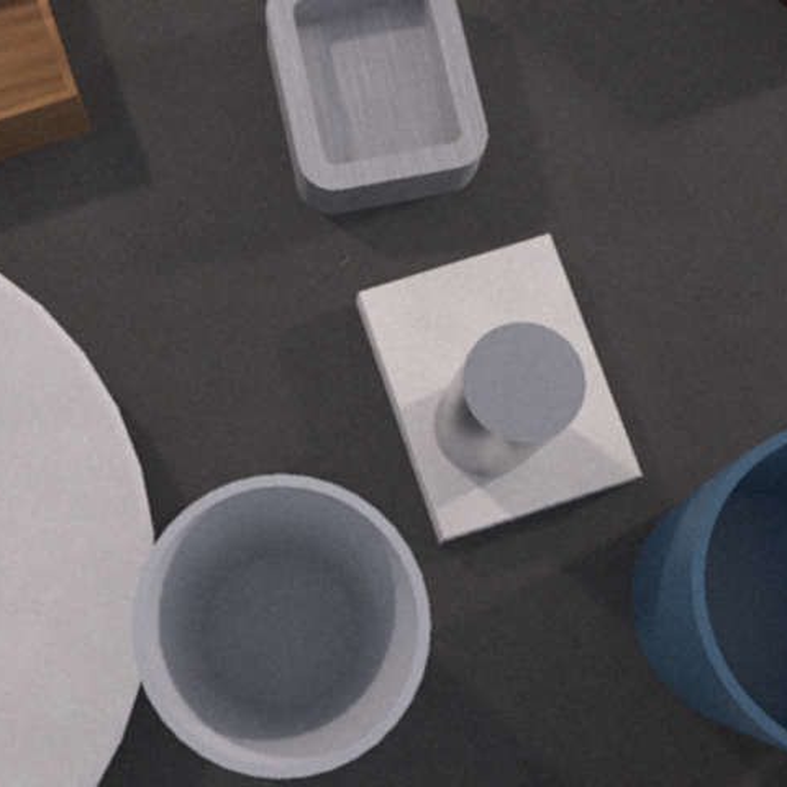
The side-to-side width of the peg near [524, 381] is 3 cm.
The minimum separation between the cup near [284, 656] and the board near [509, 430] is 3 cm.
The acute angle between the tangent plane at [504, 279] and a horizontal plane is 0°.
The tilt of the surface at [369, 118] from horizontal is 0°.
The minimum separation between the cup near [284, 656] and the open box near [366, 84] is 11 cm.
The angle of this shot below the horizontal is 77°.
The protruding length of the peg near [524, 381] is 7 cm.
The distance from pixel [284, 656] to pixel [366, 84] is 20 cm.
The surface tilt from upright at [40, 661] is 69°.
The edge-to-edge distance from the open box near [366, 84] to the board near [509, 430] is 3 cm.
